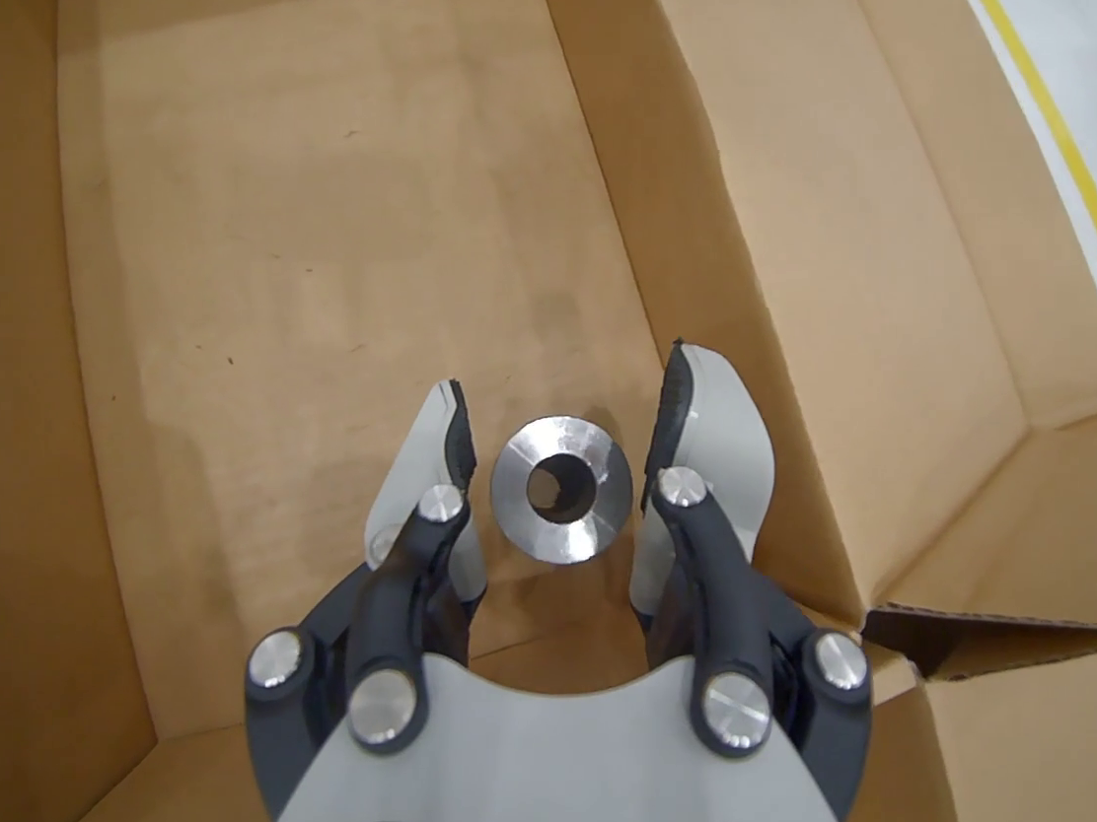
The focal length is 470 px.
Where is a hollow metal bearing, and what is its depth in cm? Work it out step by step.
Position in the image: (559, 537)
Edges: (561, 416), (561, 564)
Size in pixels = 564 - 416 = 148 px
True size ≈ 3.8 cm
Depth = focal length · true size / size in pixels = 470 · 3.8 / 148 = 12.1 cm
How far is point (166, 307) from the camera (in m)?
0.16
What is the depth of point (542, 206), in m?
0.19
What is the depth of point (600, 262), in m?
0.19
